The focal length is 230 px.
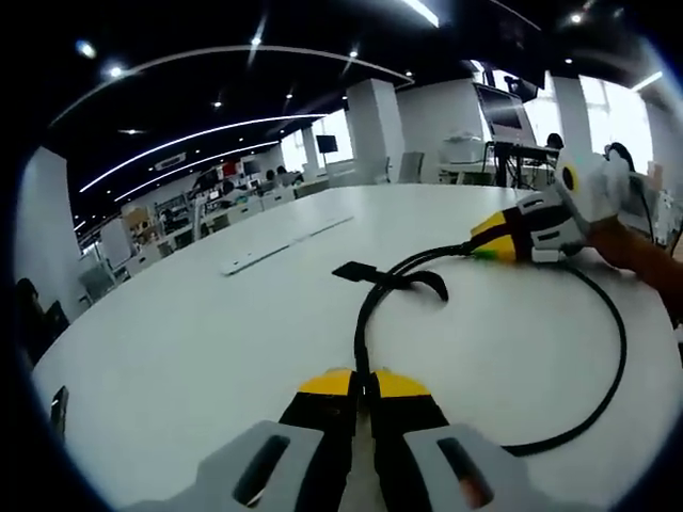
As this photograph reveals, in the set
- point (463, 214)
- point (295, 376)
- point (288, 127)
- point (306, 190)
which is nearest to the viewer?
point (295, 376)

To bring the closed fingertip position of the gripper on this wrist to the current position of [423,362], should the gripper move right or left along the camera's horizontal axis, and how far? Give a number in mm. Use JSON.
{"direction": "right", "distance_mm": 43}

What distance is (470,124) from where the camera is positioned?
330.7 centimetres

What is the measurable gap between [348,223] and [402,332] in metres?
0.33

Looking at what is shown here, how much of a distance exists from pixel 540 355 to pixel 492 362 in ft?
0.12

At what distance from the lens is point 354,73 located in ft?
9.84

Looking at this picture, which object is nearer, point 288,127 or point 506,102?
point 506,102

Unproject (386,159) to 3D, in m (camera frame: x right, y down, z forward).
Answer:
(0.391, -1.480, 2.956)

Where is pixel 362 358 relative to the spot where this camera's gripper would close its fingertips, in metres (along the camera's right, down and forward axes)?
(0.004, 0.009, 0.008)

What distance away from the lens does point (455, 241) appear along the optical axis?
284mm

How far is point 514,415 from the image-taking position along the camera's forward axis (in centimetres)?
7.6

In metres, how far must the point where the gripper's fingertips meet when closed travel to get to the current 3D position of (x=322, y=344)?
0.05

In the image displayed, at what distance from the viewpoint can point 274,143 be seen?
546.5cm

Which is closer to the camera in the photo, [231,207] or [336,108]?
[231,207]

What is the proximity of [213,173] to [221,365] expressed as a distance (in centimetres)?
480.0

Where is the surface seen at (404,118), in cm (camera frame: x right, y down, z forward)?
(100.5, -318.3, 416.0)

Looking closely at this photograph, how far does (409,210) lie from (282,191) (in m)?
2.08

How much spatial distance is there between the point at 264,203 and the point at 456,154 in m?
1.97

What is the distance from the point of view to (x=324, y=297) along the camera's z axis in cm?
22.1

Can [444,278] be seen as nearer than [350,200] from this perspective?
Yes

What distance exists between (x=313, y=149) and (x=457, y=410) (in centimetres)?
622.1

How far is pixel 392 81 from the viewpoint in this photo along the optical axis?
11.116 ft

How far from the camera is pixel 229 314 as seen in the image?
0.22 m

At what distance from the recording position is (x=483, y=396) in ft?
0.31

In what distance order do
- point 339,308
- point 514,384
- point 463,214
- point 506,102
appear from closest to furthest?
point 514,384, point 339,308, point 463,214, point 506,102

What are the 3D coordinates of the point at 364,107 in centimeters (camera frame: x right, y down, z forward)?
(9.0, -277.1, 330.4)

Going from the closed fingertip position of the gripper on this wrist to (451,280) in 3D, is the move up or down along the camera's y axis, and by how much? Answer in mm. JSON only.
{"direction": "up", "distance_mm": 34}
